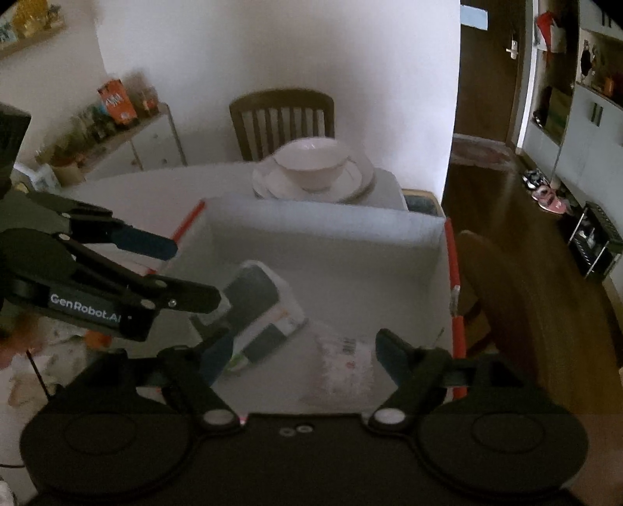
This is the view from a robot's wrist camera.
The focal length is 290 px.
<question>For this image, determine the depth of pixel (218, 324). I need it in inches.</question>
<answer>10.6 inches</answer>
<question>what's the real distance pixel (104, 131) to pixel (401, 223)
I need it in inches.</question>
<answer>55.0 inches</answer>
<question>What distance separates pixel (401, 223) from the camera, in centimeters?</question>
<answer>28.3 centimeters</answer>
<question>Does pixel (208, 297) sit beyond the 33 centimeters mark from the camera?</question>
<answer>no</answer>
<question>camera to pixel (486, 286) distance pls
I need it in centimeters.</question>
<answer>33.4 centimeters</answer>
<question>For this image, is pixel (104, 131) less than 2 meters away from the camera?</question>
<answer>yes</answer>
